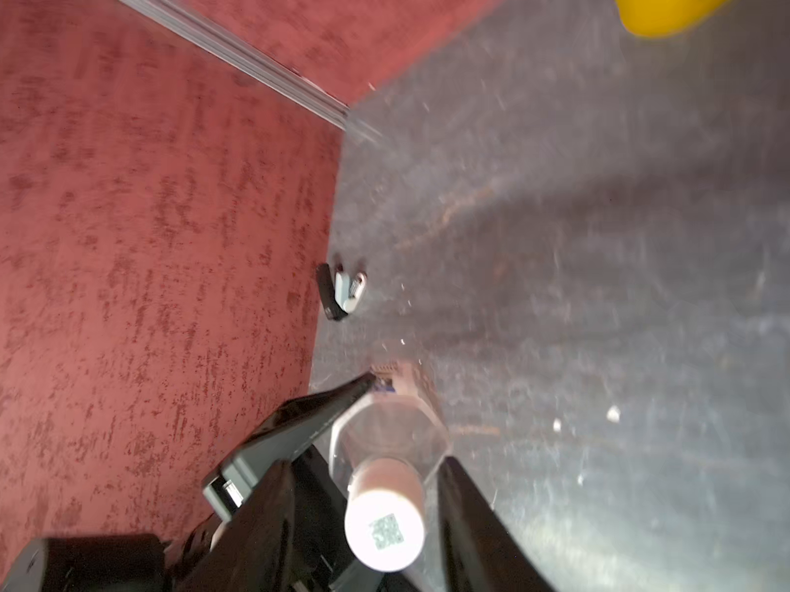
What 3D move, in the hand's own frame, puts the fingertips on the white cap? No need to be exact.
0.01 m right, 0.03 m down and 0.01 m forward, relative to the hand.

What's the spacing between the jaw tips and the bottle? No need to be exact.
0.06 m.

